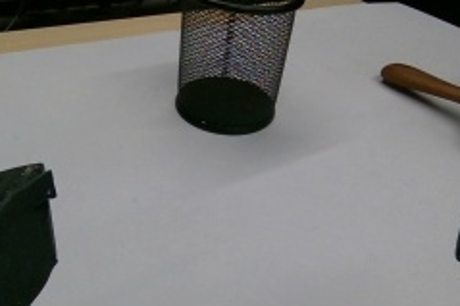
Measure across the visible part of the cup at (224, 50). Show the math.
Real span ≈ 7.6 cm
Edge pixels: (180, 50), (286, 51)
Apparent span = sqrt((286 - 180)^2 + (51 - 50)^2) = 106 px
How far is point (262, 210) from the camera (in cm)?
26.5
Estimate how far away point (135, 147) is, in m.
0.298
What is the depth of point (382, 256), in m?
0.247
